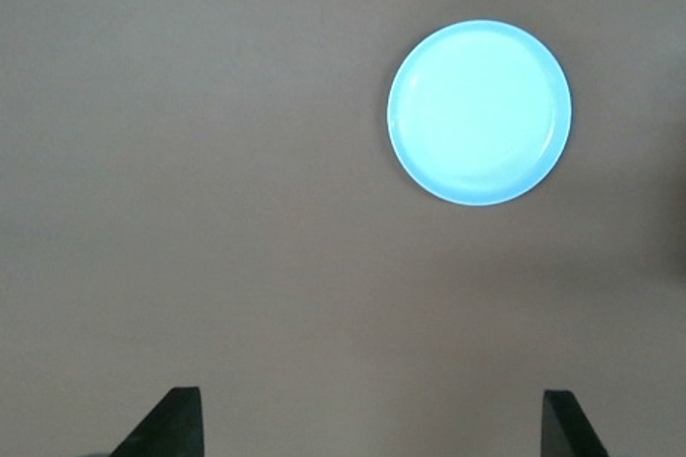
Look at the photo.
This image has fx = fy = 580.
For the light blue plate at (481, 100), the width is 18.5 cm.
